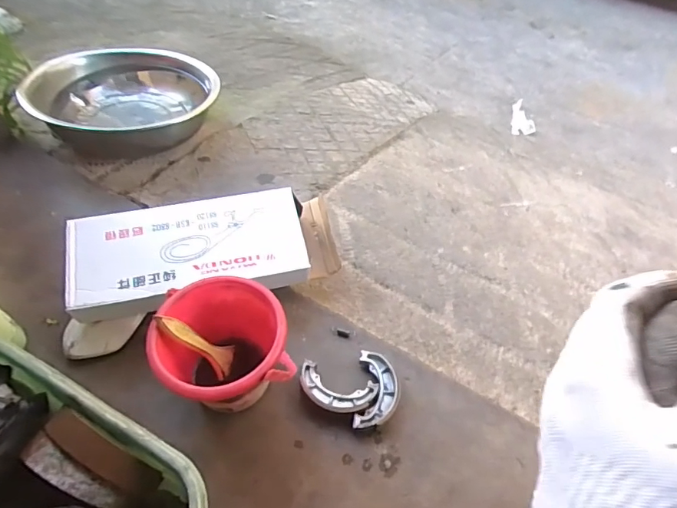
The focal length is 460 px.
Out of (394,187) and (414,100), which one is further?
(414,100)

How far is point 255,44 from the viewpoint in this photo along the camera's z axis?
5.127ft

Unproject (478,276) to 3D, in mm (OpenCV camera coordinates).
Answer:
(251, 41, 821)

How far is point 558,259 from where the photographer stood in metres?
0.88

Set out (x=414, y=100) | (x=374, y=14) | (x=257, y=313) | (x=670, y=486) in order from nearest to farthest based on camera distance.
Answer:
(x=670, y=486) < (x=257, y=313) < (x=414, y=100) < (x=374, y=14)

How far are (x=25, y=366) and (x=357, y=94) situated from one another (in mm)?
1108

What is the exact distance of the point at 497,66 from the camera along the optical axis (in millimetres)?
1714

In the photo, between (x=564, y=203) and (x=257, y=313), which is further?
(x=564, y=203)

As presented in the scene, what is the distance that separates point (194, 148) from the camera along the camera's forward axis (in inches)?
38.40

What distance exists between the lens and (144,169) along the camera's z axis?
0.93 meters

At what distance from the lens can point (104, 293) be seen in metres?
0.62

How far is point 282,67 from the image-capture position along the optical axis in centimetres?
145.4

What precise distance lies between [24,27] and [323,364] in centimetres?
161.7

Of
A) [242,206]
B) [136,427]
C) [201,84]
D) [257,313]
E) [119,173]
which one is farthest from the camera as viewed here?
[201,84]

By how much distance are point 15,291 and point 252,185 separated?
41.6 cm

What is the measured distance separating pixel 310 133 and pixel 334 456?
74.6 cm

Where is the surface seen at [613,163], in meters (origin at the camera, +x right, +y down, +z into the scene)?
(0.837, -0.276, 1.369)

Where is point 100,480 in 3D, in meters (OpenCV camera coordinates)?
(-0.213, 0.203, 0.430)

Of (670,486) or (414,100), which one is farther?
(414,100)

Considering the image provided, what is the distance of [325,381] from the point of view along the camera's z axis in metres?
0.64

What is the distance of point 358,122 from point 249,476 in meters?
0.87

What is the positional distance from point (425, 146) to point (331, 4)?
1.17 m

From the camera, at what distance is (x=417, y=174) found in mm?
1042
